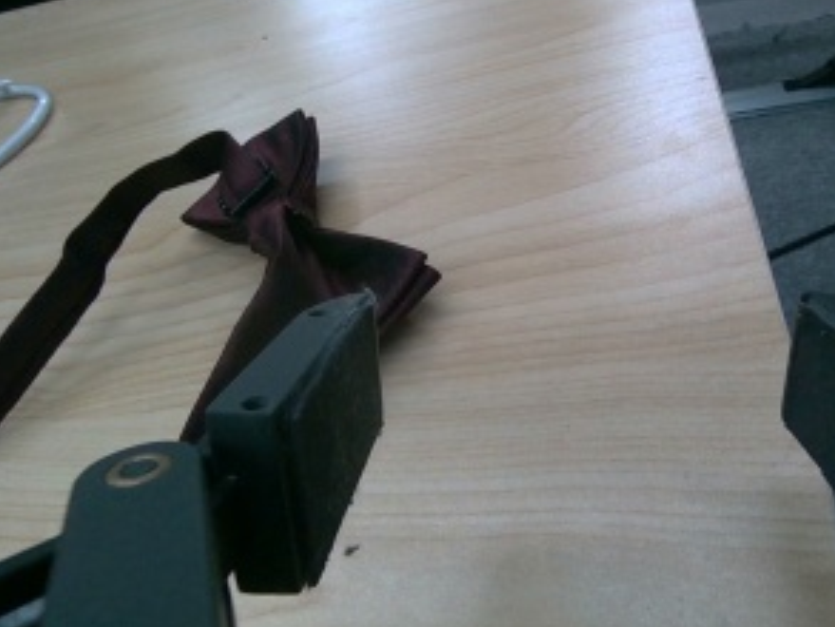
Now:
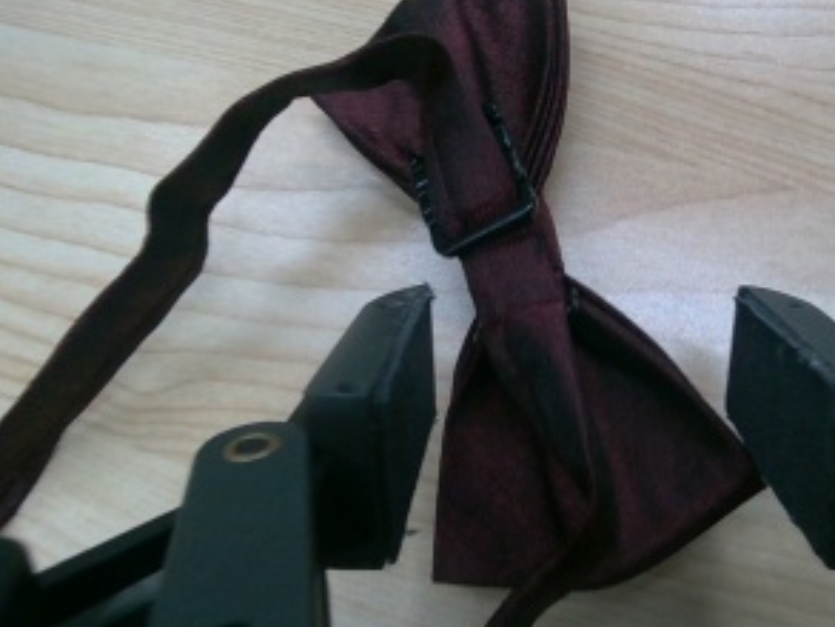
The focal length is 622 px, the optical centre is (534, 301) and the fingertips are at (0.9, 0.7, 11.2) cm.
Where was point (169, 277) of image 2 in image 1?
[76, 294]
